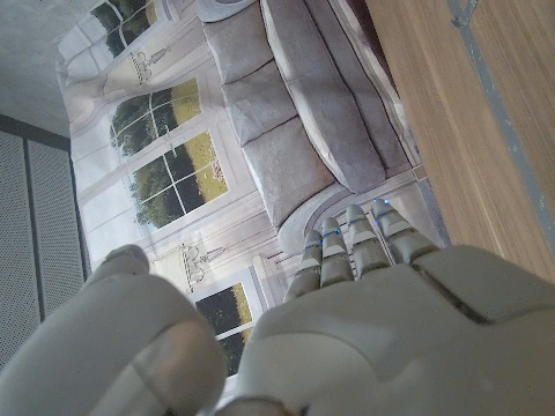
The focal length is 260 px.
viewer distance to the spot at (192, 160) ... 63.3 centimetres.
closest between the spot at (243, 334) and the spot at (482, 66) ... The spot at (482, 66).
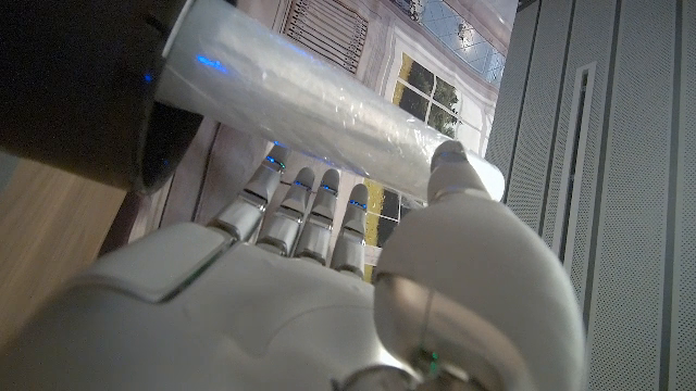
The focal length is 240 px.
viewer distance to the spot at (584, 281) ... 103.1 centimetres.
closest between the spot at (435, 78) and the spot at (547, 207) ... The spot at (435, 78).
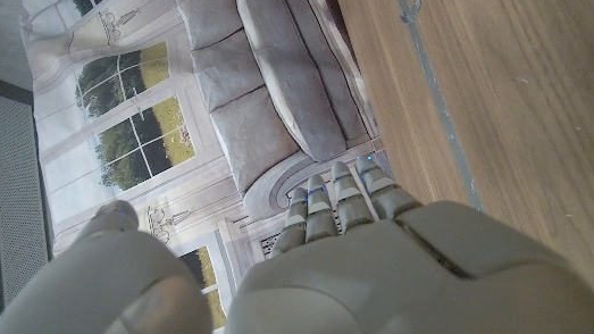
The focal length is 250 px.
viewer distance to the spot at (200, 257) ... 54.5 centimetres.
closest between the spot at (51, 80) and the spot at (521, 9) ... The spot at (521, 9).
